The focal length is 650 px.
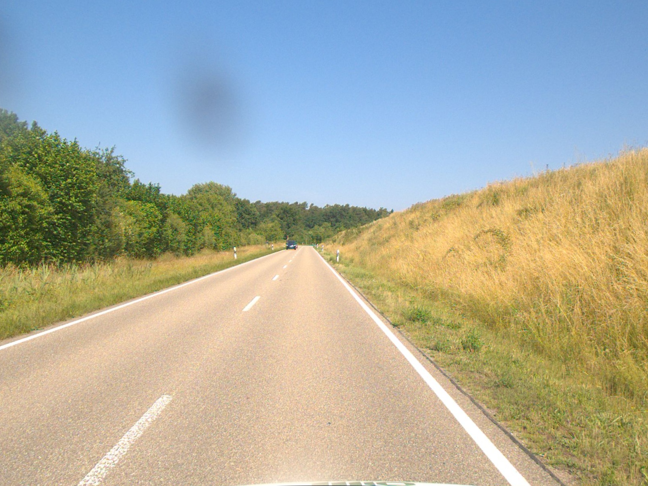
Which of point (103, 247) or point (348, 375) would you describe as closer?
point (348, 375)

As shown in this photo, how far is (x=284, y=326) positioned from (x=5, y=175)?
1881 centimetres

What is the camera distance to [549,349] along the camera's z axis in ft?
33.1

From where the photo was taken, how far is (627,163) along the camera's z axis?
18.1 metres

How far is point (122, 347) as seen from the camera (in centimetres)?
929

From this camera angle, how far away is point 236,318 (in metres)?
13.0

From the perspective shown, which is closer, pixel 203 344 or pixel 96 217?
pixel 203 344

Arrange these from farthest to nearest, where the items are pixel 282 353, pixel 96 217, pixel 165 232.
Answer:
pixel 165 232 → pixel 96 217 → pixel 282 353

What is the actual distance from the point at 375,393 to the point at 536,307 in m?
5.21

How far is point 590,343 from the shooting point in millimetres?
9470

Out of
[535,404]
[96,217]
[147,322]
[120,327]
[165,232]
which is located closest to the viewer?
[535,404]

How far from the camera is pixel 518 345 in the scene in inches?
422

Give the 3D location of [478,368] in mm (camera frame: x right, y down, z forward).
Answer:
(1904, 1472, 8028)

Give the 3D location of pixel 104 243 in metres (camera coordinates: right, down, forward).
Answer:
(-13.19, 0.01, 39.43)

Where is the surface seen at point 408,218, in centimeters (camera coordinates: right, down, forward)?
(754, -208, 5840)

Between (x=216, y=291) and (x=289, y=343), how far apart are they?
404 inches

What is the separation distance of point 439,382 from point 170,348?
4005 mm

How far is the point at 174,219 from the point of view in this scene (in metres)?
62.2

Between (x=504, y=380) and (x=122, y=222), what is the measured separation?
124 feet

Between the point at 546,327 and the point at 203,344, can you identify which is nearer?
the point at 203,344

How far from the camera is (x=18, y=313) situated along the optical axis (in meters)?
12.9

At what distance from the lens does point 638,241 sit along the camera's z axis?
12193mm

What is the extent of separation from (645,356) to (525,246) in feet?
27.9
